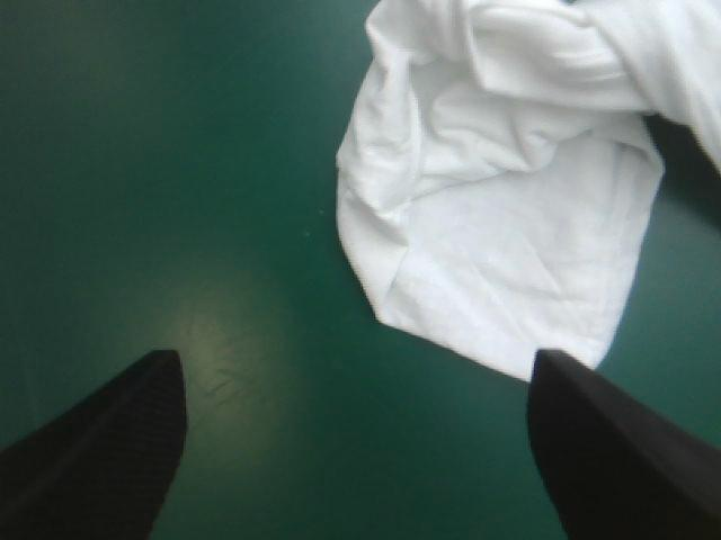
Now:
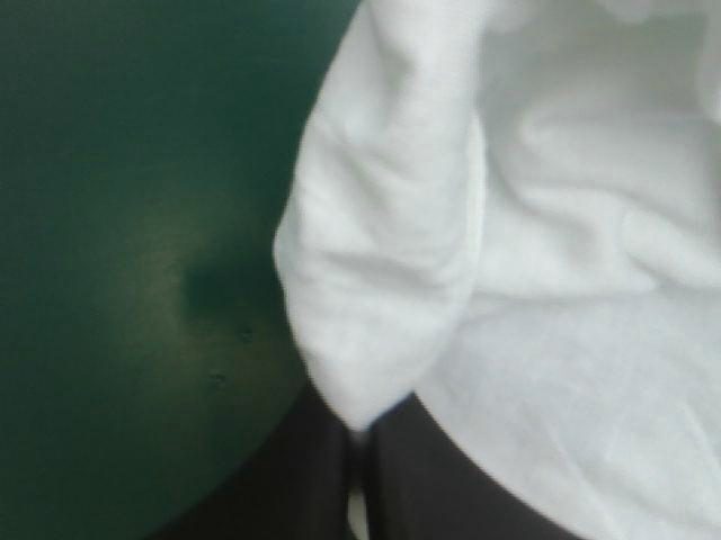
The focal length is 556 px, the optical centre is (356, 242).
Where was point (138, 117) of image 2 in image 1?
[280, 111]
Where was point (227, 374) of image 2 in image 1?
[312, 230]
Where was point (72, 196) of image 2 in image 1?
[247, 146]
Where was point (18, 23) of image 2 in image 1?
[232, 71]
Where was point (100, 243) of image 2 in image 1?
[258, 167]
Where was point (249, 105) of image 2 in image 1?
[329, 104]
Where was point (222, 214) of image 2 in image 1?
[314, 153]
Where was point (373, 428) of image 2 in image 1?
on the gripper
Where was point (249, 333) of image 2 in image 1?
[324, 209]
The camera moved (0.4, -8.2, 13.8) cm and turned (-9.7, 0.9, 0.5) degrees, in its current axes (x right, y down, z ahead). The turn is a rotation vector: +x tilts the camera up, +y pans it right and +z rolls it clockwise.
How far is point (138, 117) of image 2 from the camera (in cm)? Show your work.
Same point in image 1: (280, 111)
Lens distortion: small
With the camera's turn undone = (280, 111) rotated by (9.7, -0.9, -0.5) degrees = (265, 7)
Parallax in x = 265 - 138 = 127 px
Pixels from centre = 265 - 356 = -91 px
Depth = (focal length * move right - pixels from centre * move ahead) / parallax = (556 * 0.4 - (-91) * 13.8) / 127 = (222.4 - (-1255.8)) / 127 = 1478.2 / 127 = 11.6 cm
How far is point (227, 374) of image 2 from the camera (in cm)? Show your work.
Same point in image 1: (312, 230)
Lens distortion: small
With the camera's turn undone = (312, 230) rotated by (9.7, -0.9, -0.5) degrees = (302, 135)
Parallax in y = 135 - 374 = -239 px
Pixels from centre = 135 - 242 = -107 px
Depth = (focal length * move down - pixels from centre * move ahead) / parallax = (556 * (-8.2) - (-107) * 13.8) / (-239) = (-4559.2 - (-1476.6)) / (-239) = -3082.6 / (-239) = 12.9 cm
